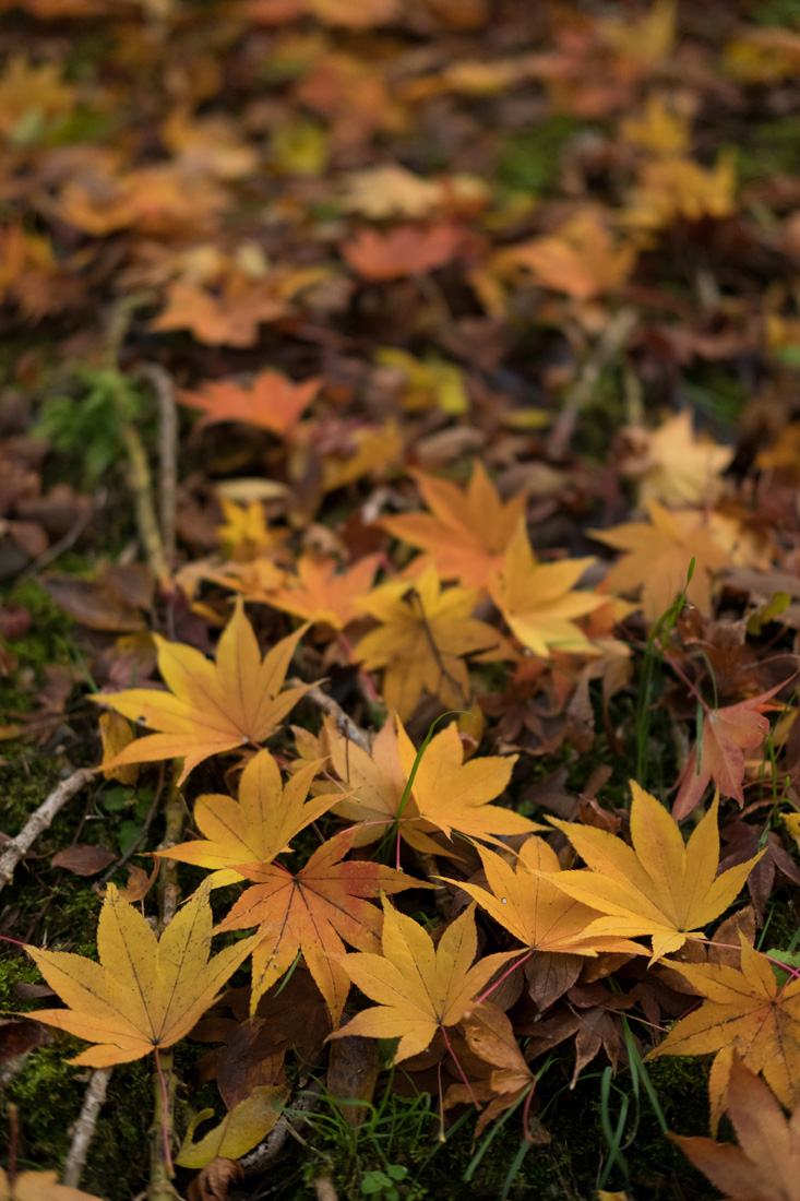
Depth comparison between the bare stick at (167, 454) and the fallen maple leaf at (139, 980): which is farther? Answer in a sentence.
The bare stick is further.

What depth would a depth sensor at the camera report for the fallen branch at (85, 1127)? Give it in centimetres. Roughly is fine. Answer in a sentence.
That's 31 cm.

So which is further, the point at (195, 586) or the point at (315, 358)? Answer in a sentence.
The point at (315, 358) is further away.

how far apart the bare stick at (167, 454) and the fallen maple leaf at (139, 980)
Give it in centimetres. Roughly is fine. Tell me briefly.
Roughly 28 cm.

does the point at (517, 287) sit further than 29 cm away from the lens
Return a boolean.
true

What is the distance between the camera and the point at (465, 999)? Give it in centimetres. Roughly is fine. Answer in a sentence.
It's roughly 31 cm from the lens.

